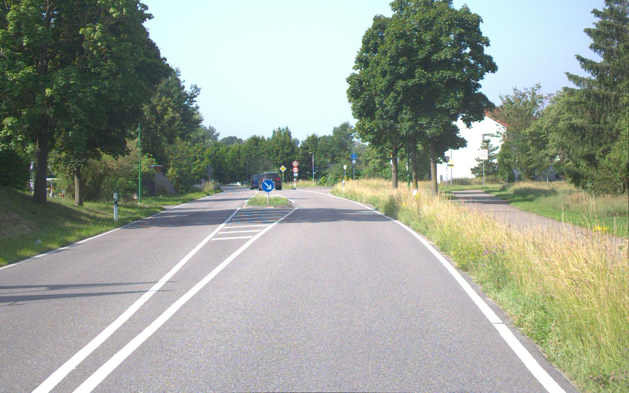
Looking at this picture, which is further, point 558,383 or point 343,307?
point 343,307

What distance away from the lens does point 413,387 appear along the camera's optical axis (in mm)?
8048

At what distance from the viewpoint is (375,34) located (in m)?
52.8

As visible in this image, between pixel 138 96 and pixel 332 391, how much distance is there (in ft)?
96.8

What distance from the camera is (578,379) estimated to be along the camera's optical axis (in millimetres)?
8498

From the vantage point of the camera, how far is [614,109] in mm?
65605

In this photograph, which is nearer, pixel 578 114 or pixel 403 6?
pixel 403 6

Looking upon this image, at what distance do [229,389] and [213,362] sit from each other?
103cm

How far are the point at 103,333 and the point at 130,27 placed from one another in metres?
32.0

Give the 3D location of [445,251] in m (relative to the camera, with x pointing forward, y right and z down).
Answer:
(22.58, 2.67, 1.18)

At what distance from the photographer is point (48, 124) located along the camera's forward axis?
3472cm

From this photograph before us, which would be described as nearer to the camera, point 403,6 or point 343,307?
point 343,307

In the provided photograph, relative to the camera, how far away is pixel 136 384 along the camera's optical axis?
26.4ft

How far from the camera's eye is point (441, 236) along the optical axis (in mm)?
26677

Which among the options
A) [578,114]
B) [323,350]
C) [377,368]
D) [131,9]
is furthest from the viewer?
[578,114]

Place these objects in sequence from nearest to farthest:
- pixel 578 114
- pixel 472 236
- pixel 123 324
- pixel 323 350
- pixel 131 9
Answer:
pixel 323 350 → pixel 123 324 → pixel 472 236 → pixel 131 9 → pixel 578 114

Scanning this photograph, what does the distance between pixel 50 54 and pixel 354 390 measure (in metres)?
31.4

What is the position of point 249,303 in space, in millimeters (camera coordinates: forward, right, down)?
(13153, -743, 1290)

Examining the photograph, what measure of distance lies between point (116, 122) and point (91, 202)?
8093 mm

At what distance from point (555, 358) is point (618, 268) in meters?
1.04

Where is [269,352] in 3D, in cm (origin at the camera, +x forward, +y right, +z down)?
(965, -37, 137)

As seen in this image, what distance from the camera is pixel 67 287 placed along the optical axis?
1556cm

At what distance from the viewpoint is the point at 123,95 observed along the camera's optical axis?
3541 cm
